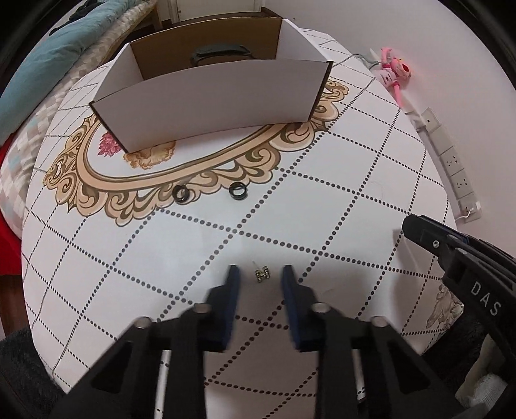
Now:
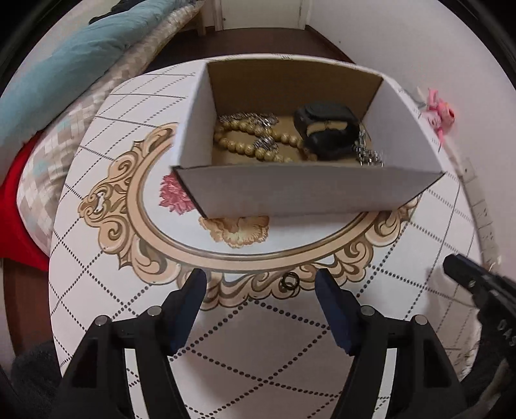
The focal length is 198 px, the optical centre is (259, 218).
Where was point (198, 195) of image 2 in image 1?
[114, 128]
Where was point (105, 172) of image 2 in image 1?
[63, 147]
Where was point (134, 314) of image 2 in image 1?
[76, 247]
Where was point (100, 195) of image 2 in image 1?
[58, 164]
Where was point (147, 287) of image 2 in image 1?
[84, 219]
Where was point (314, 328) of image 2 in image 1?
[220, 232]
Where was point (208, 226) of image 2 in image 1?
[129, 158]
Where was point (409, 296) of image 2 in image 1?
[339, 201]
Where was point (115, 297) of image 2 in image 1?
[64, 238]
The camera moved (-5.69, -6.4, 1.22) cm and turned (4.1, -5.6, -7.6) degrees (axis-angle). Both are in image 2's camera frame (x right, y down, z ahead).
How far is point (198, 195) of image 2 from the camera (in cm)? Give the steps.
Same point in image 1: (114, 128)
Lens distortion: too large to triangulate
Depth by eye ≈ 11.4 cm
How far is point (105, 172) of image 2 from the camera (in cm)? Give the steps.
Same point in image 1: (63, 147)
Lens distortion: too large to triangulate
Depth by eye ≈ 16.9 cm
